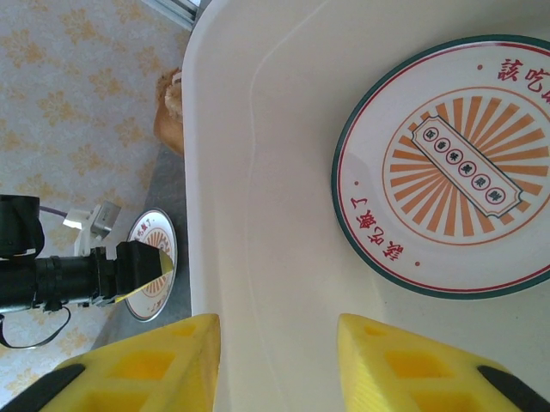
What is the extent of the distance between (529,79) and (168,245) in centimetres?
48.3

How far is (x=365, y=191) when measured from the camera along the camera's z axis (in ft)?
0.899

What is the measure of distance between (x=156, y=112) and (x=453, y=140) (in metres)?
0.355

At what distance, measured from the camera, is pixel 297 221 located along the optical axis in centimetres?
24.6

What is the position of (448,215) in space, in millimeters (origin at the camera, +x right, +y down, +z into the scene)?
(117, 8, 230)

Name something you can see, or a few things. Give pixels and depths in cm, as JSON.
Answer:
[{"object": "plastic bin", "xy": [232, 172], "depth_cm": 21.1}]

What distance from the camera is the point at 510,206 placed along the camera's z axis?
0.206 metres

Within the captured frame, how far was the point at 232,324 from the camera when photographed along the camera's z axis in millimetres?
173

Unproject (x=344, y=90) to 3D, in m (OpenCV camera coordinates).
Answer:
(0.055, -0.095, 0.281)

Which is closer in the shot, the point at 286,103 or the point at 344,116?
the point at 286,103

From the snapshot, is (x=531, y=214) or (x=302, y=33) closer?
(x=531, y=214)

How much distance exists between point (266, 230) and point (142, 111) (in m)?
0.543

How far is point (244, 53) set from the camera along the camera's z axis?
23.2cm

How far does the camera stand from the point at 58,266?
373 millimetres

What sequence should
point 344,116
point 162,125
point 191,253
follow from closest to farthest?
point 191,253, point 344,116, point 162,125

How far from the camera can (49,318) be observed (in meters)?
0.617

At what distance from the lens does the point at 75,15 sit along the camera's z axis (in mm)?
546

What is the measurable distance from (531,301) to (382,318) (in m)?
0.104
